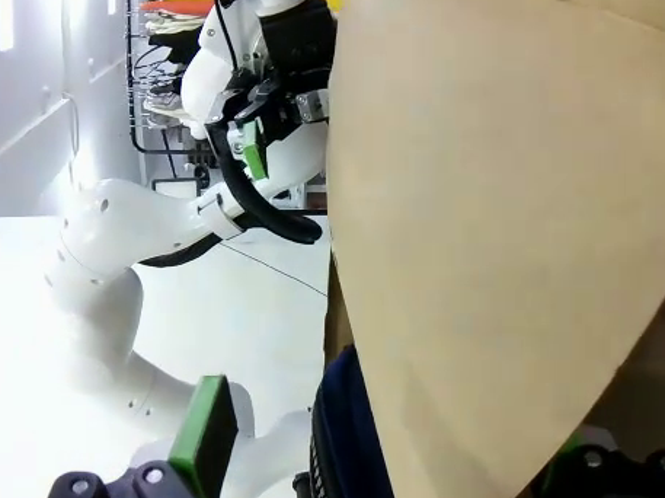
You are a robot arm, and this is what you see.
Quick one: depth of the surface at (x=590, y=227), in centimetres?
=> 8.6 cm
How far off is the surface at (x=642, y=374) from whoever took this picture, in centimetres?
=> 15.8 cm
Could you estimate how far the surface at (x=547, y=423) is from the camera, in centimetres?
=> 9.5 cm
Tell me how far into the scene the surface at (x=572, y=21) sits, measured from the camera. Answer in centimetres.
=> 8.7 cm
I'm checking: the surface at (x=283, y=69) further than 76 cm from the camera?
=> no
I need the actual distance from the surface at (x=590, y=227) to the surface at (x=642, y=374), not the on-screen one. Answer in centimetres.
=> 10.6 cm
